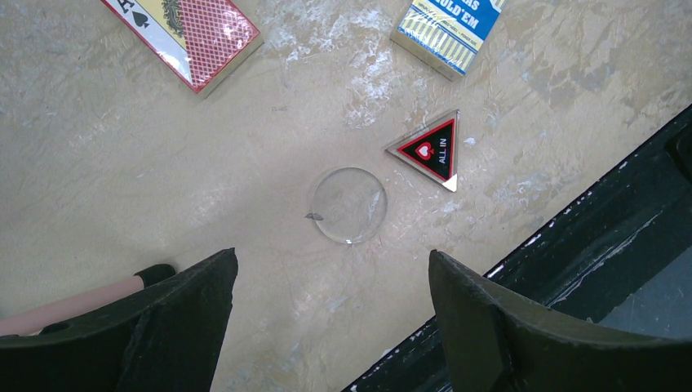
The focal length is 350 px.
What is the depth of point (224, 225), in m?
0.284
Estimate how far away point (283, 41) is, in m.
0.275
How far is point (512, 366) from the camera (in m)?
0.075
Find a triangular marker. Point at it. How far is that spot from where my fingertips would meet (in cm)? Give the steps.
Where the fingertips would meet: at (332, 256), depth ≈ 14.8 cm
Triangular marker: at (426, 149), depth ≈ 29.4 cm
Forward = object depth - fingertip depth = 29.4 - 14.8 = 14.6 cm
Right of the fingertips ≈ 7.1 cm
Down from the fingertips ≈ -6.6 cm
Straight-line distance = sqrt(forward^2 + right^2 + down^2) = sqrt(14.6^2 + 7.1^2 + (-6.6)^2) = 17.5 cm
